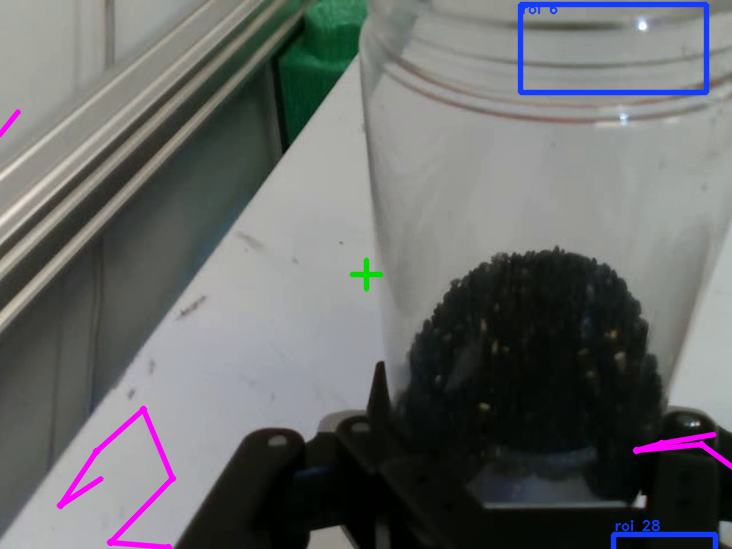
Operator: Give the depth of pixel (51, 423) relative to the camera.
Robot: 63.2 cm
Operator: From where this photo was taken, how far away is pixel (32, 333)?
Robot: 57.2 cm
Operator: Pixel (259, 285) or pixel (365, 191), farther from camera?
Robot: Pixel (365, 191)
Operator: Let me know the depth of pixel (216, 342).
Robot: 34.0 cm
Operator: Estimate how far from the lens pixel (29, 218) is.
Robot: 43.3 cm
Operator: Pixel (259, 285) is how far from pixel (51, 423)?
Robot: 37.4 cm
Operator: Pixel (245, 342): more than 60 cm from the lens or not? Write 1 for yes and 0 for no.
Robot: 0
